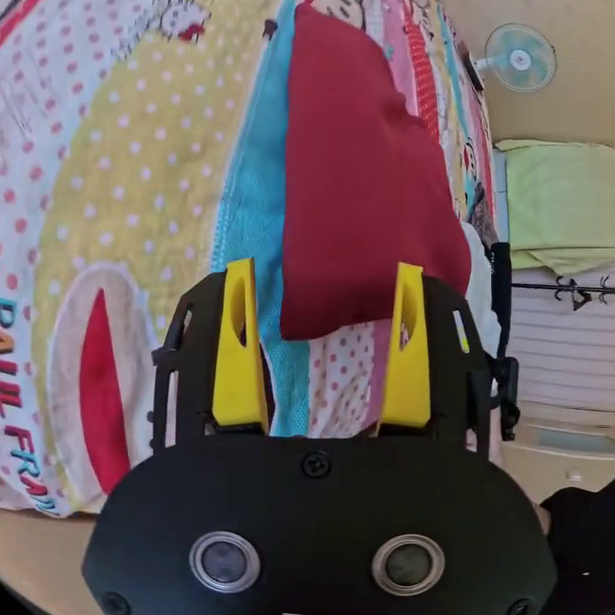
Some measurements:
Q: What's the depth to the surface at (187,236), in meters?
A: 0.161
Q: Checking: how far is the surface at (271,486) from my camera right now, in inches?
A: 1.9
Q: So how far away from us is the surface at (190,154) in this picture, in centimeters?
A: 15.0
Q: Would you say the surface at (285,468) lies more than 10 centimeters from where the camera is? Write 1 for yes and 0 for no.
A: 0
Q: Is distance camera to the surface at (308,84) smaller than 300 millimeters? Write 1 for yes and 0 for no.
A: 1
